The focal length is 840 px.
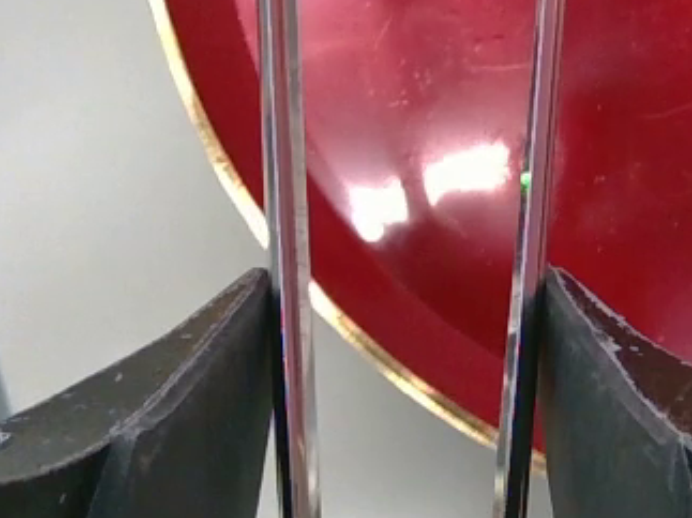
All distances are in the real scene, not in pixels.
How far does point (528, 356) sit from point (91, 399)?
7.8 centimetres

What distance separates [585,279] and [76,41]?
14.0cm

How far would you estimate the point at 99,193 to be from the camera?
219 mm

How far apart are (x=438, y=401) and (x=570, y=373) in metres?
0.064

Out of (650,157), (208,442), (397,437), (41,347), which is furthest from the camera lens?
(41,347)

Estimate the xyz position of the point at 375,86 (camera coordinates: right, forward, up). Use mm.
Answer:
(7, 194, 40)

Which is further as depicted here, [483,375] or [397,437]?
[397,437]

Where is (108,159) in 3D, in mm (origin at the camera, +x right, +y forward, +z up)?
(-60, 218, 26)

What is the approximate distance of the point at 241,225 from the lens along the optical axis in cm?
21.1

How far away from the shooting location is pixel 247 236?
0.211 meters

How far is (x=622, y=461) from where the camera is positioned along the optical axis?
0.086 m

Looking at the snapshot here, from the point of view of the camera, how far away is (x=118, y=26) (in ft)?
0.701

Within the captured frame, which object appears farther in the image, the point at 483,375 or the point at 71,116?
the point at 71,116

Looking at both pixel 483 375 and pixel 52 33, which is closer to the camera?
pixel 483 375

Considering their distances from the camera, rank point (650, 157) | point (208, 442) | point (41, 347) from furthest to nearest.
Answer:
point (41, 347) > point (650, 157) > point (208, 442)

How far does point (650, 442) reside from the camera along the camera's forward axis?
0.258 ft

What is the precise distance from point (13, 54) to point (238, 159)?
81 millimetres

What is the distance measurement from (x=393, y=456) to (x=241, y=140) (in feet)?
0.276

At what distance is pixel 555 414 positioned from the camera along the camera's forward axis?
12.4 cm

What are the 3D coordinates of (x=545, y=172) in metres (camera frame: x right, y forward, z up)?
(0.045, 0.184, 0.019)

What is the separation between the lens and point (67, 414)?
89 mm

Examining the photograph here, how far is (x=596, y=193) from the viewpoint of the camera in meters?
0.184

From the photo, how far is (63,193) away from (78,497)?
170 mm
